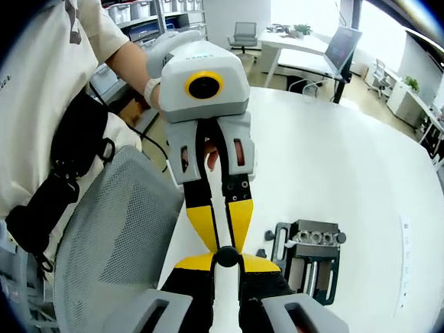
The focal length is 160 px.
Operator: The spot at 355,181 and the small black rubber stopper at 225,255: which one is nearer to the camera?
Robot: The small black rubber stopper at 225,255.
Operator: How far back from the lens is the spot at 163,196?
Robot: 31 cm.
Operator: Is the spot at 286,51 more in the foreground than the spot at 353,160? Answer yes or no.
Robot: No.
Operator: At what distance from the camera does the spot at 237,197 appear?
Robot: 13 cm.
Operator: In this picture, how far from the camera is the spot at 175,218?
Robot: 35 cm.
